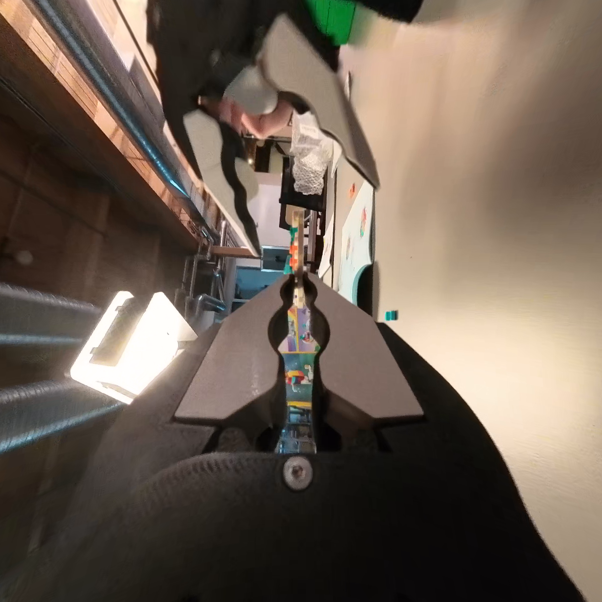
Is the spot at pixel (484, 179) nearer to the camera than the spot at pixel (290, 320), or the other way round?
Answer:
The spot at pixel (484, 179)
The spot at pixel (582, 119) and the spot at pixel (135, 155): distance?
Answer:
4.437 metres
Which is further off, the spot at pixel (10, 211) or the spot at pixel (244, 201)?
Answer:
The spot at pixel (10, 211)
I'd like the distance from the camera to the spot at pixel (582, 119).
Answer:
0.078 metres
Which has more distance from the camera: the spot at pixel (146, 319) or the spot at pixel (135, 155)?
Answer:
The spot at pixel (135, 155)
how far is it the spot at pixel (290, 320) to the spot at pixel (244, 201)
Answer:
0.297 metres
